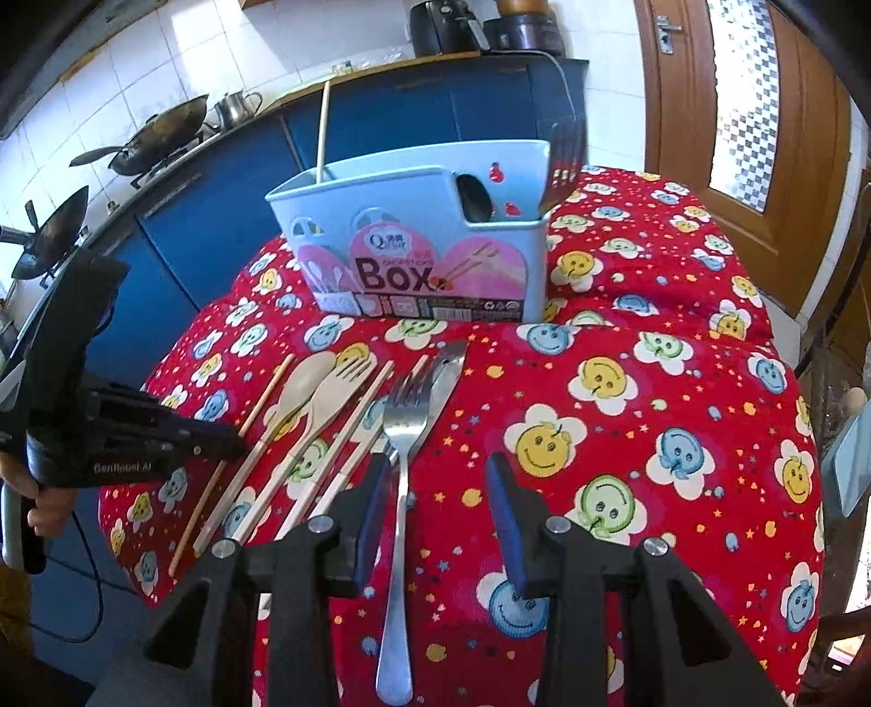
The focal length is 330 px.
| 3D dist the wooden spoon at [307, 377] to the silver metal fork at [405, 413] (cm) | 8.3 |
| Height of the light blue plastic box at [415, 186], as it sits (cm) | 10.5 |
